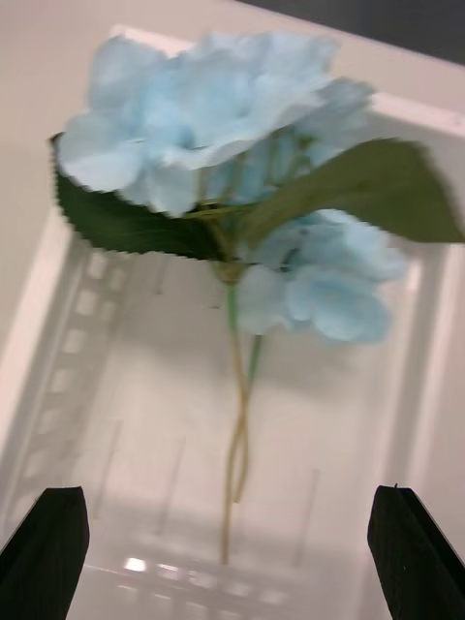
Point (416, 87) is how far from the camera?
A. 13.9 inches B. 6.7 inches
A

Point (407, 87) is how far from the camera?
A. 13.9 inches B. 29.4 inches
A

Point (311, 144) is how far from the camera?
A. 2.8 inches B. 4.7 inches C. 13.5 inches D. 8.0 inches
D

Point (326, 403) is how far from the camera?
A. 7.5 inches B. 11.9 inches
B

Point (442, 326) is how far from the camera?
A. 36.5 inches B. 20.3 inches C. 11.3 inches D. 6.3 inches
C

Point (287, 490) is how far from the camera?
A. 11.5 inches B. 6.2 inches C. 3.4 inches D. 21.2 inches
A

